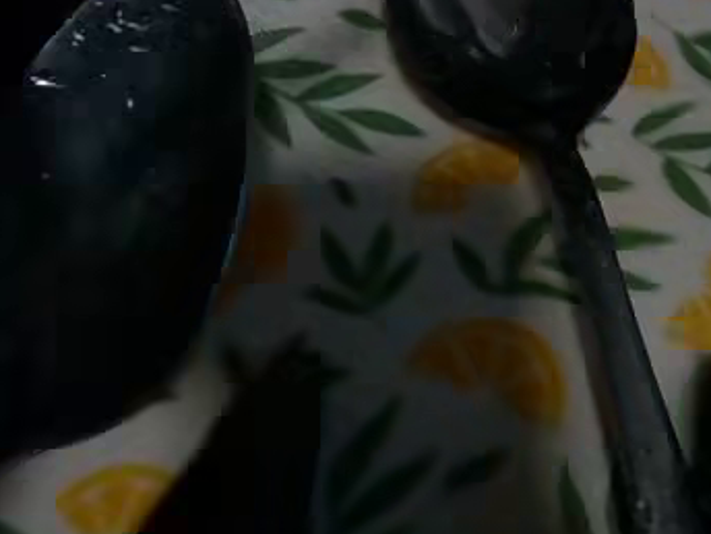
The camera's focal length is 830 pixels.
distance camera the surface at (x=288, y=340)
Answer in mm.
~126 mm.
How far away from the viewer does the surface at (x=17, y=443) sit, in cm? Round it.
~11 cm.
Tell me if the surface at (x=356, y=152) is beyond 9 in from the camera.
No.
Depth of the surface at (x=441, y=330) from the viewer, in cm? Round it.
~12 cm.
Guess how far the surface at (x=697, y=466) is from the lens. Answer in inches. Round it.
~4 in.
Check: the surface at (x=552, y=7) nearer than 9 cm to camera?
No.
